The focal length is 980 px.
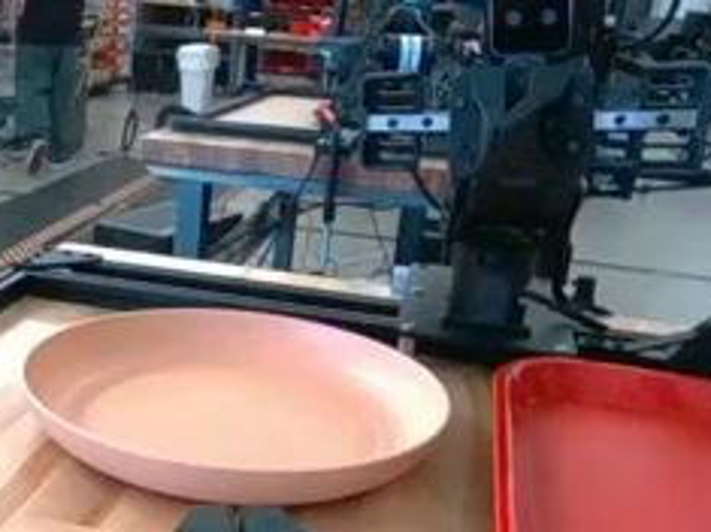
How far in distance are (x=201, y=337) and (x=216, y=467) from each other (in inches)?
9.23

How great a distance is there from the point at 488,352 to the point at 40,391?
333 millimetres

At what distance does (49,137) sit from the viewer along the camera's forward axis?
4943 mm

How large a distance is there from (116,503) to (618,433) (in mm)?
336

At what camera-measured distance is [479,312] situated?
0.764 metres

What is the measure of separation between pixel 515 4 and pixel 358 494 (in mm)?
299

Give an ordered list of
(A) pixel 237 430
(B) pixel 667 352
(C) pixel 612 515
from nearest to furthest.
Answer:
1. (C) pixel 612 515
2. (A) pixel 237 430
3. (B) pixel 667 352

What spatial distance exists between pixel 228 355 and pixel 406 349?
0.139m

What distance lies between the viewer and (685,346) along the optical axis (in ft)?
2.505

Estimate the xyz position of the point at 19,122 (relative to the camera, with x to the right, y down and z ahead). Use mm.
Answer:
(-1743, -759, 4987)

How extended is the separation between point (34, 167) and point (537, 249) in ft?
15.156

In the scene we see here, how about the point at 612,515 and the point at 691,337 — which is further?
the point at 691,337

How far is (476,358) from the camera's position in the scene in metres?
0.750

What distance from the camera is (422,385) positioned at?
63.0 centimetres

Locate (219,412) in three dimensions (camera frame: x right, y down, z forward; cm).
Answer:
(-8.7, 9.3, 61.7)

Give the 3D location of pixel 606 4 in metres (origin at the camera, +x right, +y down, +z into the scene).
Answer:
(0.146, -0.156, 0.659)

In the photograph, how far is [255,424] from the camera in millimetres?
603

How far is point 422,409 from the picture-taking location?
60.9cm

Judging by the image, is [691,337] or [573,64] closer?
[573,64]

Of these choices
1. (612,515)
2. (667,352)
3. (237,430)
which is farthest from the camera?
(667,352)

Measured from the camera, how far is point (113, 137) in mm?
5285

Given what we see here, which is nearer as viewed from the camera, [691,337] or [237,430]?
[237,430]

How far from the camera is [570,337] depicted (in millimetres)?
771
